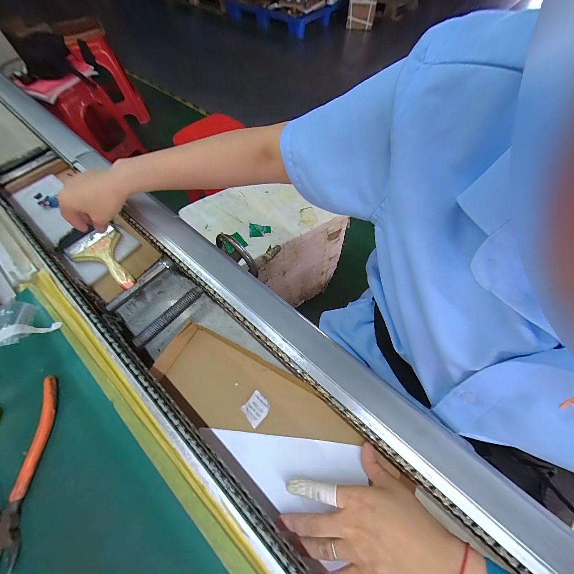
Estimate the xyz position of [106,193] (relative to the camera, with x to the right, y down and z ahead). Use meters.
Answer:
(-0.243, -0.126, 0.331)

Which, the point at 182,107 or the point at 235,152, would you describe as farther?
the point at 182,107

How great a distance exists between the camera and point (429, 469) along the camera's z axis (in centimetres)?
22.4

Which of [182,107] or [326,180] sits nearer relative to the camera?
[326,180]

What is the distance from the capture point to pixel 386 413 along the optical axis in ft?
0.796

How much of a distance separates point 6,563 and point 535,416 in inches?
17.64

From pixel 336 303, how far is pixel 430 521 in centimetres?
100.8

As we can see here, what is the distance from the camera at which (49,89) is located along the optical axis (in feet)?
4.289

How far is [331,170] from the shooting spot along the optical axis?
0.856ft

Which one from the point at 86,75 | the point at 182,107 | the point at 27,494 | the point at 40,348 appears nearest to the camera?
the point at 27,494

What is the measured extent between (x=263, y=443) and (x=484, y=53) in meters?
0.421

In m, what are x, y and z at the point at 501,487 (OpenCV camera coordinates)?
(0.186, 0.174, 0.213)

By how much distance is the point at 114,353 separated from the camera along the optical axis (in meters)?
0.289

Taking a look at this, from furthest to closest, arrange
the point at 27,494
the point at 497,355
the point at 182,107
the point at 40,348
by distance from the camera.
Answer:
the point at 182,107
the point at 40,348
the point at 27,494
the point at 497,355

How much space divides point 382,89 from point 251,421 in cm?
39.5

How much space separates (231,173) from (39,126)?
49.3 cm

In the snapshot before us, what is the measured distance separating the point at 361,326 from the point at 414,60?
334 millimetres

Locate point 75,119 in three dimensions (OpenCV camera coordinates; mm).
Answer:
(-1234, -979, 1430)

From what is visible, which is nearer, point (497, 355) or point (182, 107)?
point (497, 355)

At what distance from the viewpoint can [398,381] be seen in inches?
14.03

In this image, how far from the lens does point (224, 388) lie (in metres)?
0.361

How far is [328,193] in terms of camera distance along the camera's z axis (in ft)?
0.909

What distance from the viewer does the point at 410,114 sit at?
0.548 ft
